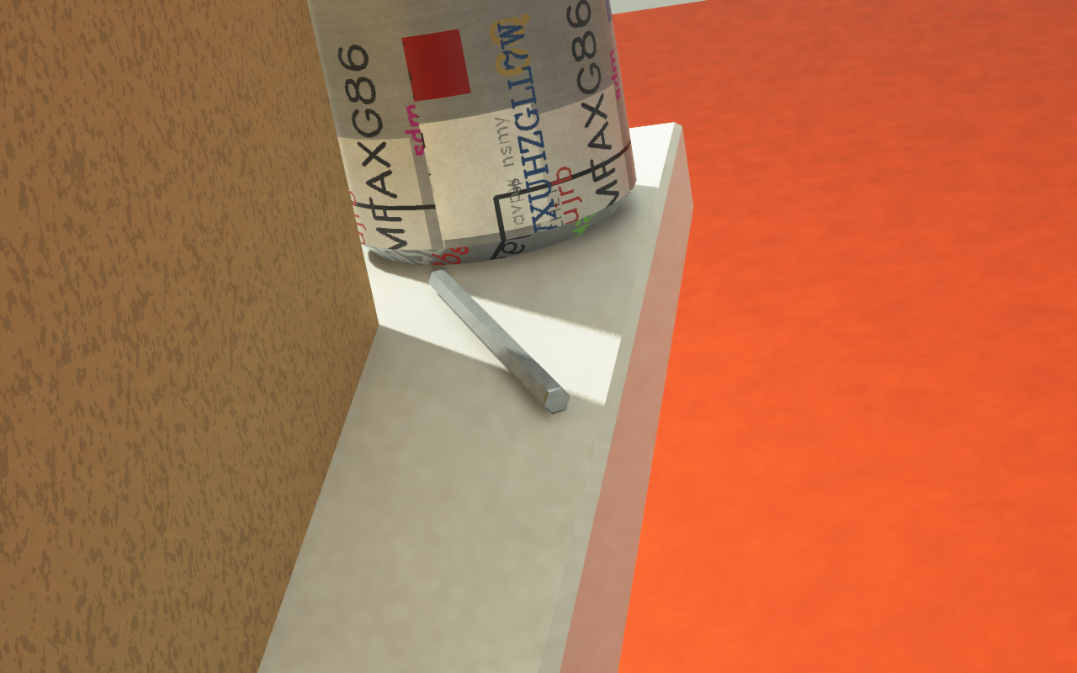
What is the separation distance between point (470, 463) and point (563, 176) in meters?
0.115

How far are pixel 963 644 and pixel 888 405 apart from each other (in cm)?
49.0

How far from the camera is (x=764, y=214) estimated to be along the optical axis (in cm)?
245.3

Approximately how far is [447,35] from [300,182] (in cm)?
7.5

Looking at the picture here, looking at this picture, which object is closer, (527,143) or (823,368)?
(527,143)

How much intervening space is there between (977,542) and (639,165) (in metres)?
1.076

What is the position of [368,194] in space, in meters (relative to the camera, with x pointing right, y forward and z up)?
(-0.040, 0.352, 0.034)

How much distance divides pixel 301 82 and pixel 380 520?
9.3cm

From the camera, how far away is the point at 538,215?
0.345 m

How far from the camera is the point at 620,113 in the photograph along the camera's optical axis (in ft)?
1.183

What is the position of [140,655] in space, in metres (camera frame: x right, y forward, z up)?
(-0.042, 0.158, -0.034)

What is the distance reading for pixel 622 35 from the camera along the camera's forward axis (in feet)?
14.109

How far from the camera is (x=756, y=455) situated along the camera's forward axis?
163.4cm

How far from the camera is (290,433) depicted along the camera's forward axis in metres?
0.234

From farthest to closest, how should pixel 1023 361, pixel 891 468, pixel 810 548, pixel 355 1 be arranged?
pixel 1023 361
pixel 891 468
pixel 810 548
pixel 355 1

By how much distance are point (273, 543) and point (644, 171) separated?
21.5 cm

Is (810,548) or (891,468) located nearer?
(810,548)

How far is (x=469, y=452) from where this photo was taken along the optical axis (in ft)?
0.828

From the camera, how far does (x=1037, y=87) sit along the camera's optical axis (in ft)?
9.614

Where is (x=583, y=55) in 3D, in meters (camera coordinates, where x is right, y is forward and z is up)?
(0.010, 0.343, 0.065)

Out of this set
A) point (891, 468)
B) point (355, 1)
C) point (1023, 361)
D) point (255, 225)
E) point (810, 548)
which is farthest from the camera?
point (1023, 361)

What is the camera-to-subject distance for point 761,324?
199.7 cm
